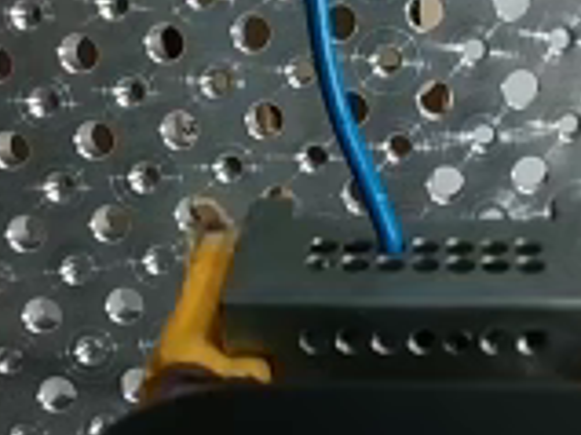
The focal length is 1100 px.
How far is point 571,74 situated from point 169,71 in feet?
0.32

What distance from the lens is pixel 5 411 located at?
30.0cm

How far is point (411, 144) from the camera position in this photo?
27.2cm

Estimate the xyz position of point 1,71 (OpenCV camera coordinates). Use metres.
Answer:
(-0.068, -0.035, 0.275)

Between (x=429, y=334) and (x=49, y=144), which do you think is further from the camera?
(x=49, y=144)

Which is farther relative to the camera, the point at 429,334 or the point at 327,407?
the point at 429,334

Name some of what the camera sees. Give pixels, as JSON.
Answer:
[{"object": "thin blue cable", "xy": [323, 31]}]

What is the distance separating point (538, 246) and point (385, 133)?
6.06 inches

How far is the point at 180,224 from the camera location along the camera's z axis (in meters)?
0.28

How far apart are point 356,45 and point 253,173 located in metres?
0.04

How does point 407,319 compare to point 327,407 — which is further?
point 407,319

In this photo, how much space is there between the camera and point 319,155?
0.27m

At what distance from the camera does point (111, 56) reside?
270 mm

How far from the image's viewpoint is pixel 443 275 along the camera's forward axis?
0.380ft

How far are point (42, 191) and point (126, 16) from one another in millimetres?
49

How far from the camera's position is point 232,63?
27.1 cm

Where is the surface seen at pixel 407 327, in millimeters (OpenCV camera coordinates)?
(12, 11, 113)

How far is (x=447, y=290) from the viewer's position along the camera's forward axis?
0.372 ft
